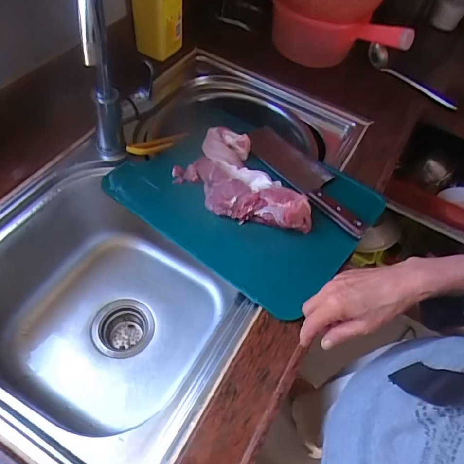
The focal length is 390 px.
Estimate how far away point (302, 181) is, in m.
0.653
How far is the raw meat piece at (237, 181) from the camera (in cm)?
62.7
